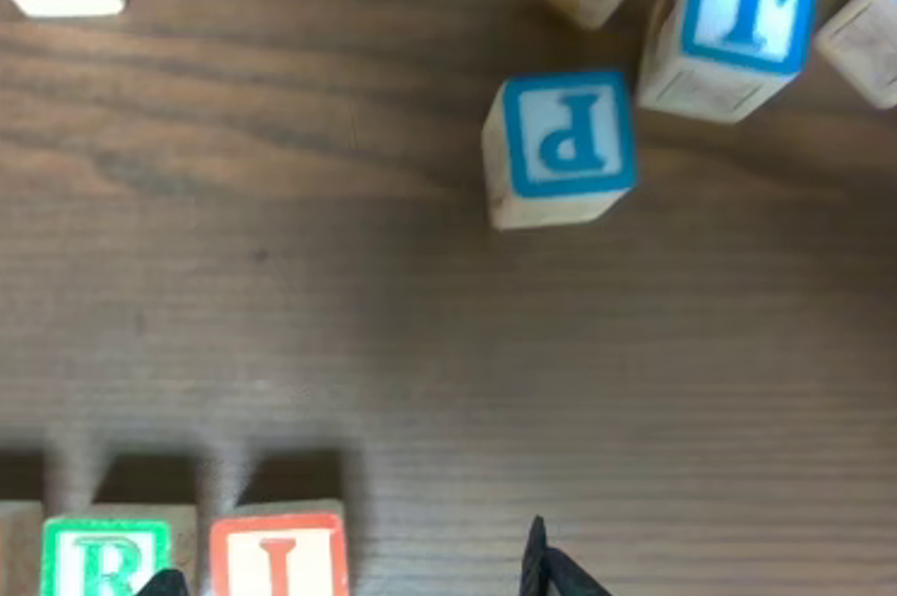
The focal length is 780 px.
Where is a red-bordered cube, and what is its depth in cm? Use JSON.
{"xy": [277, 544], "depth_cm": 17.9}
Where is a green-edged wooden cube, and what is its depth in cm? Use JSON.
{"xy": [111, 544], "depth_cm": 18.0}
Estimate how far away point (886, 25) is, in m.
0.19
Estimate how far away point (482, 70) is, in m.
0.22
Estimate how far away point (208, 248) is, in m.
0.22
